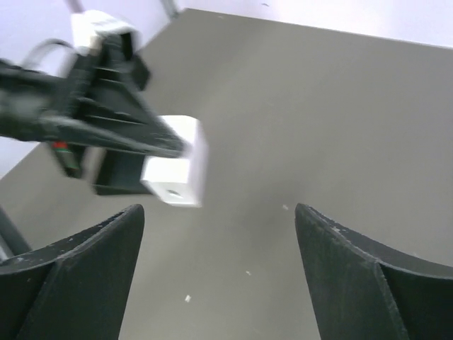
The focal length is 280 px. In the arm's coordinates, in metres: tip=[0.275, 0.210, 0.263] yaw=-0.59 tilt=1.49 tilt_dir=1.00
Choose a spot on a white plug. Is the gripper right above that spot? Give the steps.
White plug: at (175, 180)
Going straight down, the gripper lands at: (273, 300)
Error right in the image ≈ -0.039 m
Error up in the image ≈ 0.040 m
Image right, in the arm's axes = (cos(yaw), sin(yaw)) = (cos(-0.59), sin(-0.59)) = (0.831, -0.556)
Image up, in the arm's axes = (-sin(yaw), cos(yaw)) = (0.556, 0.831)
Move = error right * image right + error up * image up = -0.039 * (0.831, -0.556) + 0.040 * (0.556, 0.831) = (-0.010, 0.055) m
Target = tip + move = (0.275, 0.210) + (-0.010, 0.055) = (0.265, 0.265) m
Distance to move = sqrt((-0.010)^2 + 0.055^2) = 0.056 m
Lined up (within 0.02 m)? 0.056 >= 0.02, so no
